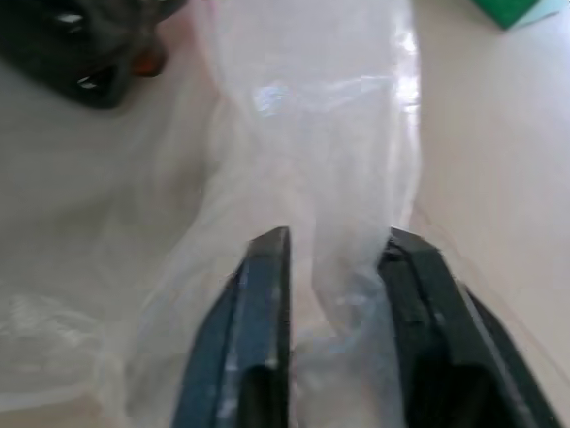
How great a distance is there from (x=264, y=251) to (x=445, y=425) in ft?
0.141

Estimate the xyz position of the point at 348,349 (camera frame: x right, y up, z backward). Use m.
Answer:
(0.013, -0.028, -0.081)

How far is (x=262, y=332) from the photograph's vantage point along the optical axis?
6.4 cm

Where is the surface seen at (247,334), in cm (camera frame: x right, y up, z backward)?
(-0.6, -1.9, -6.4)

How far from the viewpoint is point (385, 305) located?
0.255ft

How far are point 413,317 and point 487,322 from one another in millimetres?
12

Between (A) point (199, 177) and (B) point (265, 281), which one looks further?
(A) point (199, 177)

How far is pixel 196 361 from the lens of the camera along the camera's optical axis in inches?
2.46

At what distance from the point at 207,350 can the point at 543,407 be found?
5.1cm

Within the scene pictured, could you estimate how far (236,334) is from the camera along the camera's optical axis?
64 mm

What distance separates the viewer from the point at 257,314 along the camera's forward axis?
0.067 metres

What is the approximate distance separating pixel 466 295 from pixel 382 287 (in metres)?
0.016

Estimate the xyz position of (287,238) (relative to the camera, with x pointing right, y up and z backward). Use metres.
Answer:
(0.001, -0.005, -0.082)

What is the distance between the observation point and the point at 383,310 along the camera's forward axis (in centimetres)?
7.8

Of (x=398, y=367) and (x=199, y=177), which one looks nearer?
(x=398, y=367)

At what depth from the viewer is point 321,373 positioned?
82mm

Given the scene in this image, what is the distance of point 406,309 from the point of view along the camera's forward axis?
69 mm

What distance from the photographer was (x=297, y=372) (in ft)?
0.269

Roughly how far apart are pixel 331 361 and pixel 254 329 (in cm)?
2.6
